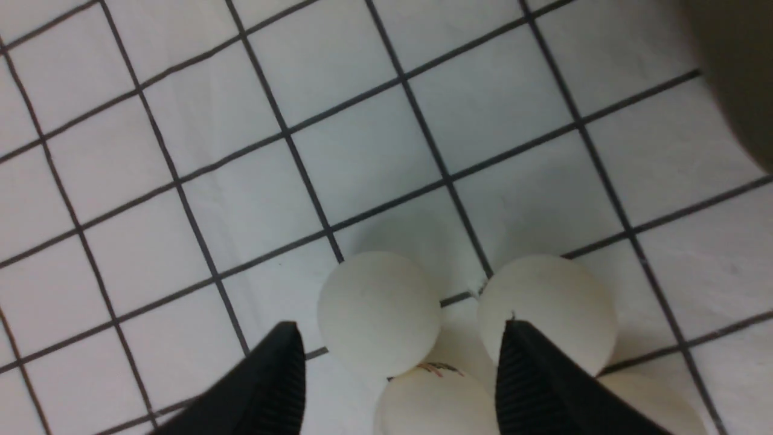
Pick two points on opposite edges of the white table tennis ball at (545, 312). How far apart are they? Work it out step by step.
True span: about 3.9 cm
Endpoints: (479, 304), (616, 321)
Apparent span = sqrt((616 - 479)^2 + (321 - 304)^2) = 138 px
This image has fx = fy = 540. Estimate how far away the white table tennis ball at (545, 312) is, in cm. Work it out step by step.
Distance = focal length * true span / apparent span = 540 * 3.9 / 138 = 15.3 cm
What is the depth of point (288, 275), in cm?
19.9
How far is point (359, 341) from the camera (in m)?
0.169
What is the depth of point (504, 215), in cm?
18.6
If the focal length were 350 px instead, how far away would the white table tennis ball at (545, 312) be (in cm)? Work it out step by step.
Distance = focal length * true span / apparent span = 350 * 3.9 / 138 = 9.9 cm
